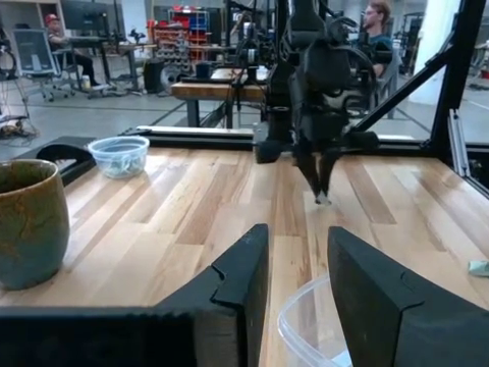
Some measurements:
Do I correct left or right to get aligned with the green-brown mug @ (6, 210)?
Left
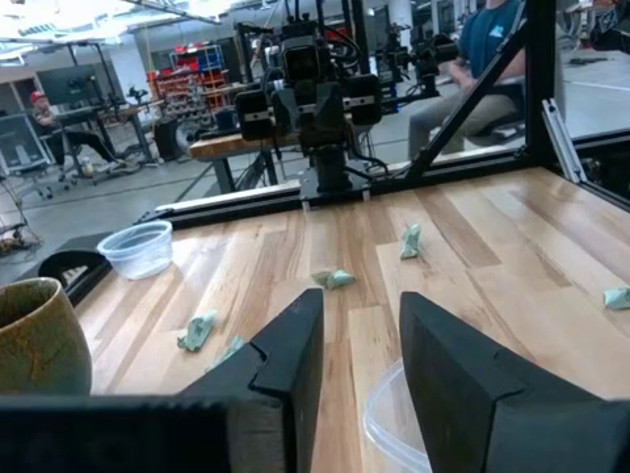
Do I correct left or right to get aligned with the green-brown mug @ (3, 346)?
Left
